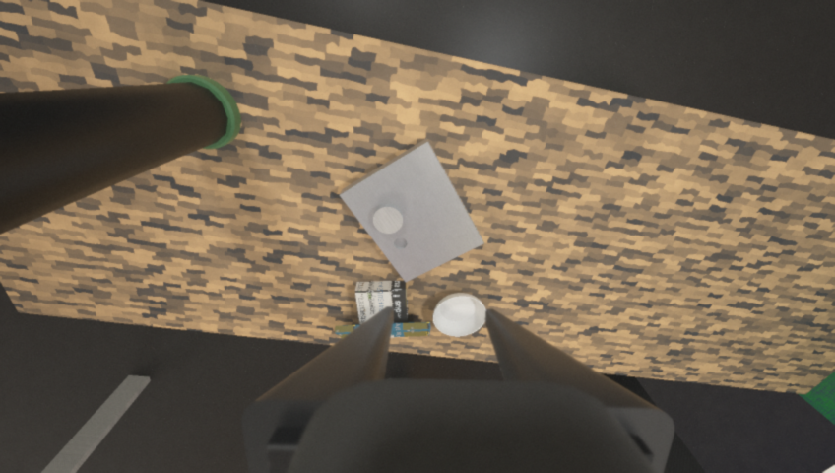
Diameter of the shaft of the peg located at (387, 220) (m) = 0.044
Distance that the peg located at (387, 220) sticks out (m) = 0.012
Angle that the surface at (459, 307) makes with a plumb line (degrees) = 90
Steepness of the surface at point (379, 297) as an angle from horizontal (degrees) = 0
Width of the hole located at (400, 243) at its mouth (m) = 0.021
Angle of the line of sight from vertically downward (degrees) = 29
